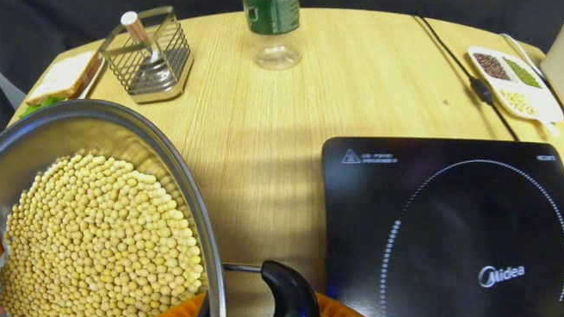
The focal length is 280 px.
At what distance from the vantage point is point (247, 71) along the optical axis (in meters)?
0.31

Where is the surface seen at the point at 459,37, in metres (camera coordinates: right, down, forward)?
(0.328, -0.251, 0.378)

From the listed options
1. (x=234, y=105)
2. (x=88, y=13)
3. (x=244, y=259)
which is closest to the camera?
(x=244, y=259)

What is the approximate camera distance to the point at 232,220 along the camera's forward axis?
0.703 feet

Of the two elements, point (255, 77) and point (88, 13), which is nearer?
point (255, 77)

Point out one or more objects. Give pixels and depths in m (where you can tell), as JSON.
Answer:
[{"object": "smooth glossy black glass cooktop", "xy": [447, 246]}, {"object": "matt pale wood-grain table", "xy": [284, 117], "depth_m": 0.270}]

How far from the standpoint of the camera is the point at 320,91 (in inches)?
11.27

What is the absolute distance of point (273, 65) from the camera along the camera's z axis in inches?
12.15

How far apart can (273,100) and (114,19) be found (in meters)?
0.49

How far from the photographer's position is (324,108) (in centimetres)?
27.2

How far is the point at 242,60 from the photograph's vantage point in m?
0.33

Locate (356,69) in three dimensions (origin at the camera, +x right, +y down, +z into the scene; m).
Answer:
(0.091, -0.120, 0.306)

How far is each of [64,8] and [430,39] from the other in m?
0.75

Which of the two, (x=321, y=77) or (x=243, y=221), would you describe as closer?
(x=243, y=221)

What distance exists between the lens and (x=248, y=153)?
0.25 m

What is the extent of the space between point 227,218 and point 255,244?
0.03 metres

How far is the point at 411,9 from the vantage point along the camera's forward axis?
0.42 m

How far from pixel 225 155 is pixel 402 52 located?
286 millimetres
